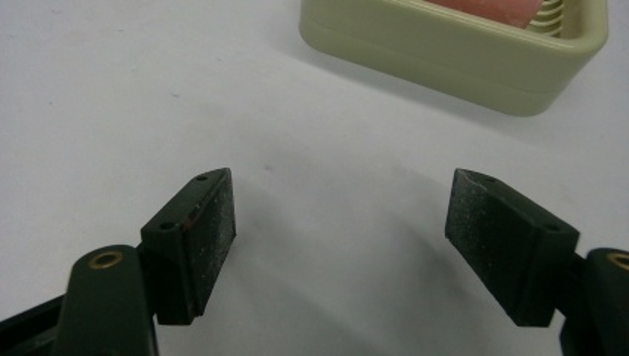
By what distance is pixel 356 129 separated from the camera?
0.436 ft

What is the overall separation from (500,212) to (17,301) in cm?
13.7

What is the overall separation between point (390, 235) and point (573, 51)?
0.307 ft

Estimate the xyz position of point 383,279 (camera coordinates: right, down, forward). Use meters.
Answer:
(0.023, 0.033, 0.105)

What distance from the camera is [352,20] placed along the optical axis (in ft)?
0.44

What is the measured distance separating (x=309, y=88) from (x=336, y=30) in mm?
28

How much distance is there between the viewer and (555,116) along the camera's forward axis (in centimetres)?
14.2

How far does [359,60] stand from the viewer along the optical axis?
0.15 metres

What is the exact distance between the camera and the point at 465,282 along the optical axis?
0.346ft

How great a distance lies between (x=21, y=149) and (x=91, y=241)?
0.05m

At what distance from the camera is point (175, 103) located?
13.5 cm

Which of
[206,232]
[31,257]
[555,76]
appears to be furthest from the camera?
[555,76]

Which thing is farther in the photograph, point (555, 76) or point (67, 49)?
point (67, 49)

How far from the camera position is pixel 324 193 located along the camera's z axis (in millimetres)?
118

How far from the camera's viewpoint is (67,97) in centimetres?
13.4

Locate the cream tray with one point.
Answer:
[447,55]

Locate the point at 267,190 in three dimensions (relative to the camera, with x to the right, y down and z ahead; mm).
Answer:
(-17, 5, 118)

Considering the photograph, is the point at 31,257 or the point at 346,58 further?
the point at 346,58
